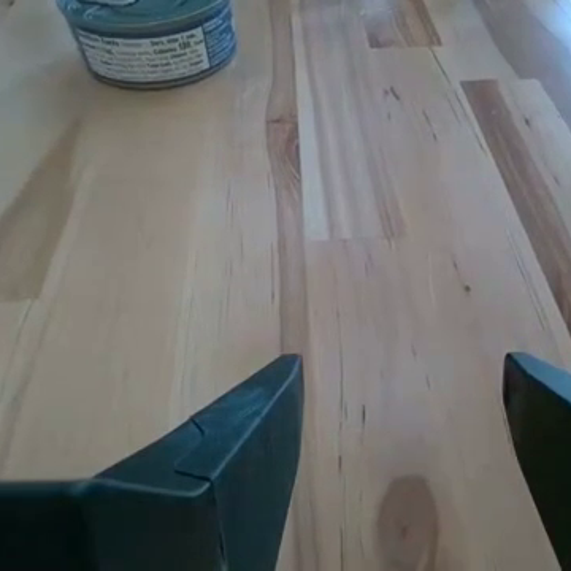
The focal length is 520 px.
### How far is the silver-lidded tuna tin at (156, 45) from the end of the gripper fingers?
Something like 8.9 in.

